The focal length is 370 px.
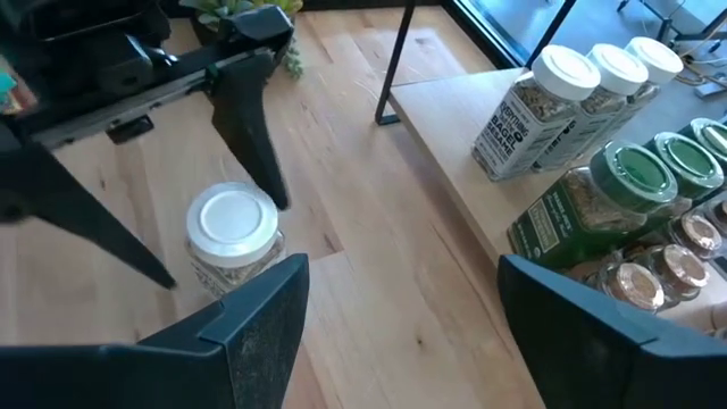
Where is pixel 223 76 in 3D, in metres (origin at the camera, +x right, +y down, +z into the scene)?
(-0.073, -0.064, 0.182)

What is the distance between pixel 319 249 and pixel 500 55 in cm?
38.4

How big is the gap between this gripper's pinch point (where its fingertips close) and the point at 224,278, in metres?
0.121

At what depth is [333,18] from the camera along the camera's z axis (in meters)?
0.492

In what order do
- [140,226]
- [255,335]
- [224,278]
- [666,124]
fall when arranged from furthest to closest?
[666,124] > [140,226] > [224,278] > [255,335]

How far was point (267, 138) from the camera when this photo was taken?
0.637 feet

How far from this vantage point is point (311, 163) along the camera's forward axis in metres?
0.351

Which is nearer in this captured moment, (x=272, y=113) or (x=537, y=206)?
(x=537, y=206)

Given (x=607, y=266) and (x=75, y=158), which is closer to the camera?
(x=607, y=266)

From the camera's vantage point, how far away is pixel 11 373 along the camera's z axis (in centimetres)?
3.4

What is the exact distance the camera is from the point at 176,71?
0.180m

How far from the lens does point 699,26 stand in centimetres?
249.2

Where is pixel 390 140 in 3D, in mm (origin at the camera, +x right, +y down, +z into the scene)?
(21, -69, 390)

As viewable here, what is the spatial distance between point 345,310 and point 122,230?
0.169m

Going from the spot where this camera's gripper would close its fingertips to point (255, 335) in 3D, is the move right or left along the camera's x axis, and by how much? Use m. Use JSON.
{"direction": "left", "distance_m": 0.032}

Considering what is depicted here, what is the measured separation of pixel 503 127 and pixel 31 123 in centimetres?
28.6

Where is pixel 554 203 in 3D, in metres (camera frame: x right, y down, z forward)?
(0.123, -0.001, 0.244)

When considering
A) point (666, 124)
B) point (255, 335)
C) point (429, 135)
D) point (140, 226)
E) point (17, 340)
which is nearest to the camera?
point (255, 335)

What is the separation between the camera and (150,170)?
0.309m

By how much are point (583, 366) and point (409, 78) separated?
429 millimetres

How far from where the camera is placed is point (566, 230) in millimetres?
234

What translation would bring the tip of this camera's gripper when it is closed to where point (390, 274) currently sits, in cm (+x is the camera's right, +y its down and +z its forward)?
(0.6, 3.9, 19.6)

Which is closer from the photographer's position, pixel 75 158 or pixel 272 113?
pixel 75 158

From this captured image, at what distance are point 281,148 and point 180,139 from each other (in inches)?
3.55

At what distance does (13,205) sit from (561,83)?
0.982 feet

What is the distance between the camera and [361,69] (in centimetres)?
44.4

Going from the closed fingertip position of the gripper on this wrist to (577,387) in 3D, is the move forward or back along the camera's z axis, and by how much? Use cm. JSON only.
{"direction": "back", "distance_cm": 3.8}
